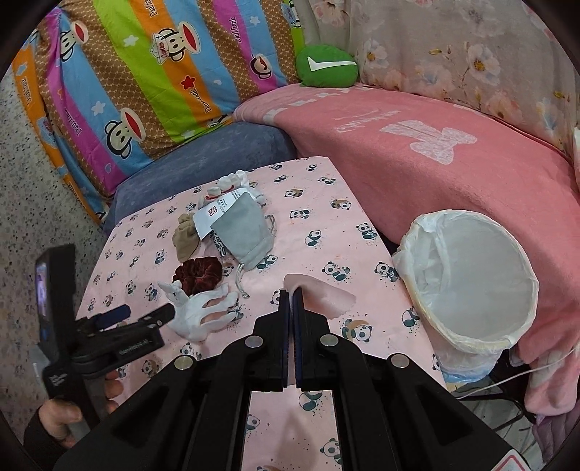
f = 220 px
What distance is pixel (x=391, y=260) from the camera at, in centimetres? about 28.8 cm
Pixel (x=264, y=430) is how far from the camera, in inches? about 6.8 in
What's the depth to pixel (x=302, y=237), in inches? about 13.7 in
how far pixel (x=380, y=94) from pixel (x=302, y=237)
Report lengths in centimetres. about 86.2 cm
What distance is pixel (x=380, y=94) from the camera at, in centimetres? about 77.3 cm
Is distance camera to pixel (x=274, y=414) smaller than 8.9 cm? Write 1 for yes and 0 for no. 0
